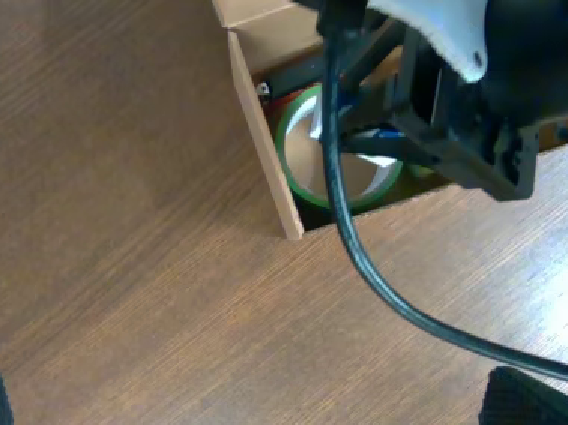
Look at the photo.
**Estimate the sideways and vertical offset of the box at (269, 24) from the gripper's line of sight. Answer in metres. Format: JSON Count right and up as positive.**
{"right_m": 0.011, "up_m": 0.048}

**How far should you strafe to line up with the green tape roll (metres)? Format: JSON Count right as positive.**
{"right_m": 0.033}

**In gripper-forward terms, how far away is the green tape roll from the tips (metres)? Format: JSON**
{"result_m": 0.295}

